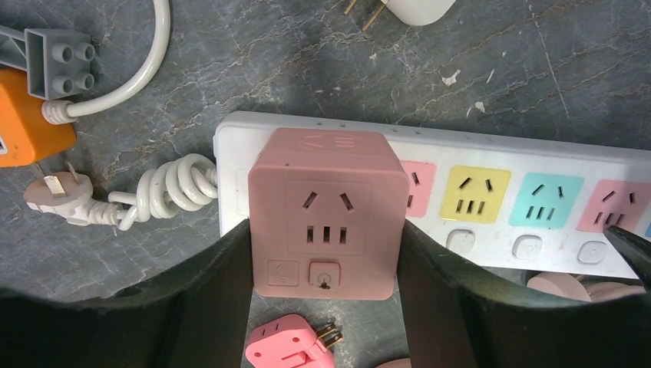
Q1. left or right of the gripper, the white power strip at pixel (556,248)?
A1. right

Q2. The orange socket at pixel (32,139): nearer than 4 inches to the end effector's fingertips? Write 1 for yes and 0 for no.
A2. 0

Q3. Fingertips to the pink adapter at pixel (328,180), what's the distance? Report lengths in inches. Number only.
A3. 1.4

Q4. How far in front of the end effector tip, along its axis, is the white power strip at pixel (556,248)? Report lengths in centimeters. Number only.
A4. 1.6

